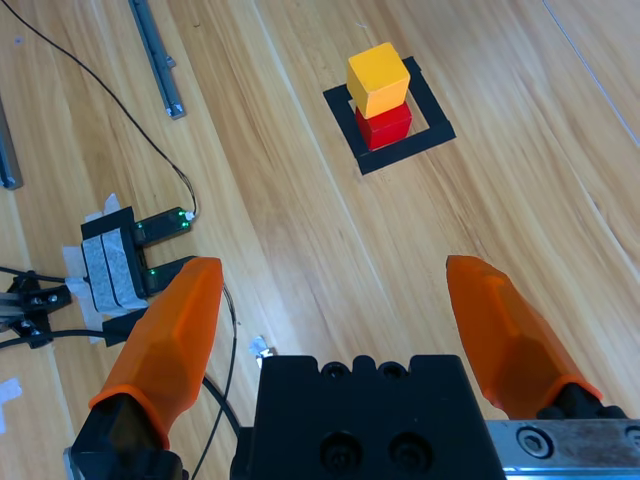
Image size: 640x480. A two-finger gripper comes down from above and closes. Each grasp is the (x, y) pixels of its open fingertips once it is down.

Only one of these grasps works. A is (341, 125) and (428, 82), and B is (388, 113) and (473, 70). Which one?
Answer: A

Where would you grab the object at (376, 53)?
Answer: [[336, 115], [421, 71]]

